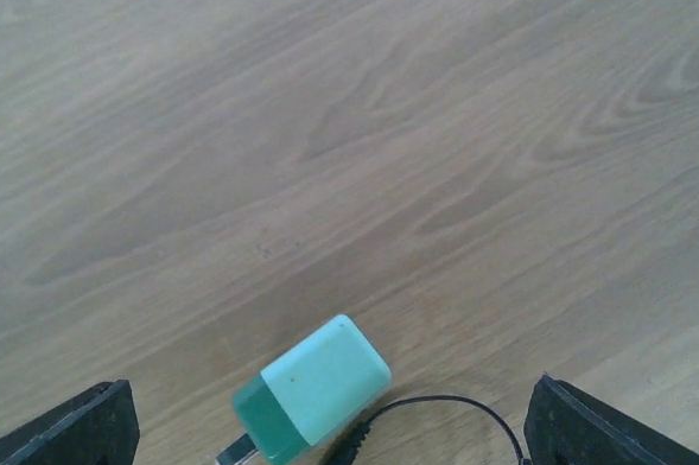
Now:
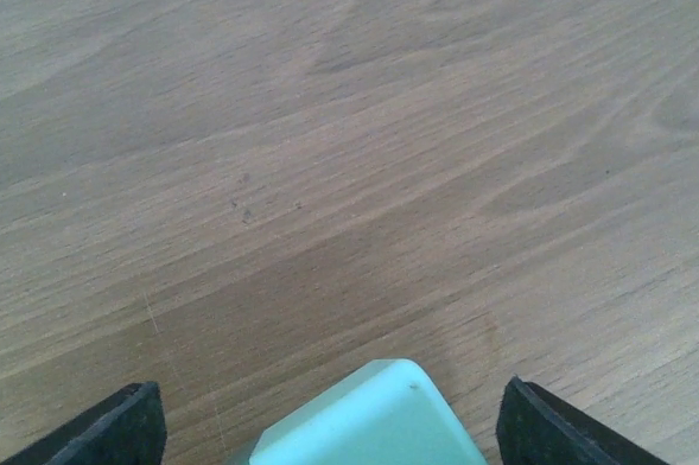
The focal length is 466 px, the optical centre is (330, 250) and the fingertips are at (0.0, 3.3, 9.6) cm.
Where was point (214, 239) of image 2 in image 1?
[248, 269]
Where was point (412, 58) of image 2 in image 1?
[363, 141]
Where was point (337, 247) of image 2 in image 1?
[323, 266]
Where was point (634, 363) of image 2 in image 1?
[526, 320]
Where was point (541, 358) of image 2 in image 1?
[460, 323]
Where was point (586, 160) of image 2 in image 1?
[485, 190]
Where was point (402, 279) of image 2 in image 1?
[365, 281]
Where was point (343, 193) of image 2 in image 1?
[325, 232]
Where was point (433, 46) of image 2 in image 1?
[377, 132]
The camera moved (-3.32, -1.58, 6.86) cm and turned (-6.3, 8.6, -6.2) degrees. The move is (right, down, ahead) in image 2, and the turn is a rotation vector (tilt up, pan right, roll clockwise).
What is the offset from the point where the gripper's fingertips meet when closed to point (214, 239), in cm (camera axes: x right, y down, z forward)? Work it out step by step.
In image 1: (248, 269)
Lens distortion: small
Corrected for the turn = (248, 269) rotated by (6.3, -8.6, 6.2) degrees = (174, 204)
Disparity in x = 174 - 214 = -40 px
Pixels from centre = 174 - 330 = -156 px
Depth = (focal length · move right - pixels from centre · move ahead) / disparity = (466 · (-3.32) - (-156) · 6.86) / (-40) = (-1547.12 - (-1070.16)) / (-40) = -476.96 / (-40) = 11.9 cm
Right of the camera = (x - centre x) · depth / focal length = (214 - 330) · 11.9 / 466 = -3.0 cm
Down from the camera = (y - centre y) · depth / focal length = (239 - 250) · 11.9 / 466 = -0.3 cm
From the fingertips = (right, down, depth) - fingertips = (-3.0, -0.3, 11.9) - (0.0, 3.3, 9.6) = (-3.0, -3.6, 2.3) cm
Would closing now pinch that exact spot? no
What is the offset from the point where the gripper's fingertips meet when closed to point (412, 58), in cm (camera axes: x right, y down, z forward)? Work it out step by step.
In image 1: (363, 141)
Lens distortion: small
Corrected for the turn = (363, 141) rotated by (6.3, -8.6, 6.2) degrees = (308, 86)
Disparity in x = 308 - 412 = -104 px
Pixels from centre = 308 - 330 = -22 px
Depth = (focal length · move right - pixels from centre · move ahead) / disparity = (466 · (-3.32) - (-22) · 6.86) / (-104) = (-1547.12 - (-150.92)) / (-104) = -1396.2 / (-104) = 13.4 cm
Right of the camera = (x - centre x) · depth / focal length = (412 - 330) · 13.4 / 466 = 2.4 cm
Down from the camera = (y - centre y) · depth / focal length = (58 - 250) · 13.4 / 466 = -5.5 cm
From the fingertips = (right, down, depth) - fingertips = (2.4, -5.5, 13.4) - (0.0, 3.3, 9.6) = (2.4, -8.8, 3.8) cm
Would closing now pinch that exact spot? no
